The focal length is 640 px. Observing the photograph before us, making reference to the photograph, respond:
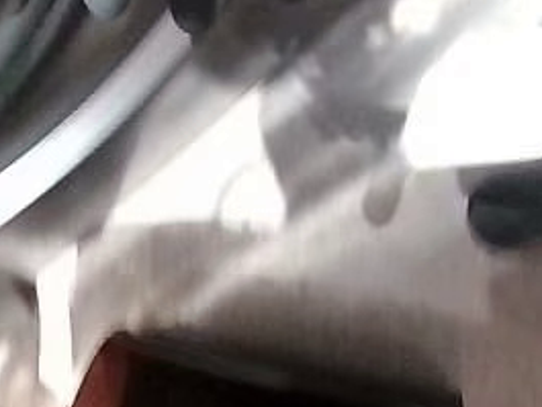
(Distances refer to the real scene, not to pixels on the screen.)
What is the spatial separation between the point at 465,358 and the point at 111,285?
0.347 meters

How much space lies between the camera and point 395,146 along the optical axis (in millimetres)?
615

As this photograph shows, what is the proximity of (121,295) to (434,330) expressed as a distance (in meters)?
0.310

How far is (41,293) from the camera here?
0.728 metres

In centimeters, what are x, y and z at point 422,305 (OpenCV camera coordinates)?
(12.8, 9.0, 62.9)

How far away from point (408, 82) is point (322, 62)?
0.243 ft

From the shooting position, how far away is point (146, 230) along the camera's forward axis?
68.0 cm

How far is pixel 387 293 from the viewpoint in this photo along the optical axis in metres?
0.634

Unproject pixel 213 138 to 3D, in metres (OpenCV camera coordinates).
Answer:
(-0.056, -0.065, 0.645)

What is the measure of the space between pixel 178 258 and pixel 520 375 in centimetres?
31.3

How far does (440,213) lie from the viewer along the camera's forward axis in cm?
61.6

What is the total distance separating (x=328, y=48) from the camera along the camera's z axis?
23.86 inches

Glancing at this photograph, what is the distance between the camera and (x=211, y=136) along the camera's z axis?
644 millimetres

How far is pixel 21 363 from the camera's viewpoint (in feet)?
2.478

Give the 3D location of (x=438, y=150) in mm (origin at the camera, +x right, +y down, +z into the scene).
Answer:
(139, -47, 608)

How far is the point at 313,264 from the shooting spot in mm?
648
